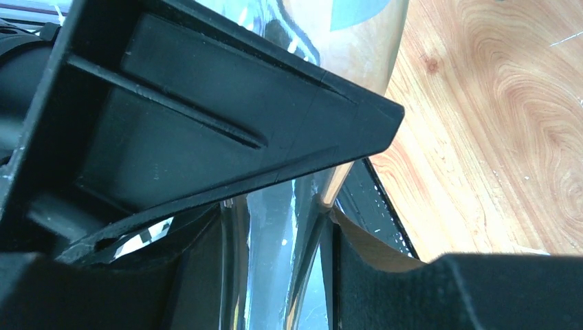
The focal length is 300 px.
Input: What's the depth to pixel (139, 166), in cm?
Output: It's roughly 8.5 centimetres from the lens.
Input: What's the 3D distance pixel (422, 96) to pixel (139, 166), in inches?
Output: It comes to 12.5 inches.
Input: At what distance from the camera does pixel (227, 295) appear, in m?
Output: About 0.120 metres from the camera.
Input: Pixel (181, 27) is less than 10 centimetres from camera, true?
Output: Yes.
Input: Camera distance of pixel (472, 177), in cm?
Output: Looks like 31.1 centimetres.
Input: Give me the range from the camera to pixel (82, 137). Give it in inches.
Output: About 3.2 inches from the camera.
